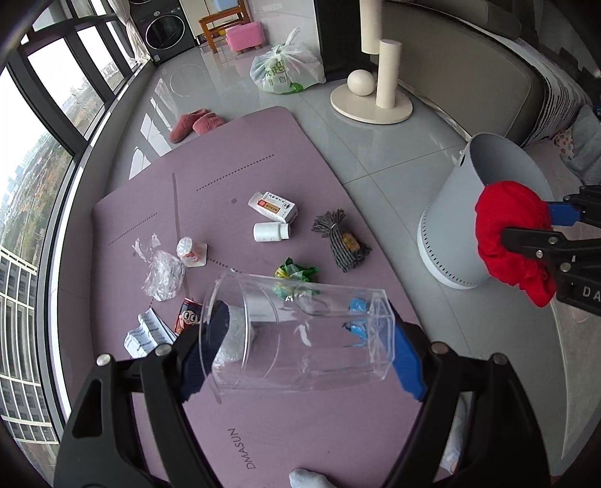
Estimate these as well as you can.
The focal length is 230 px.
If you stretched a string from point x=323, y=91 straight to point x=335, y=377, how long would it be?
105.8 cm

Point x=272, y=378 from point x=299, y=122, distance?
84.5 cm

Which of point x=272, y=378 and point x=359, y=425 is at the front, depth-wise?
point x=272, y=378

How far away does point x=323, y=91 sit from the point where this was shot?
85.1 cm

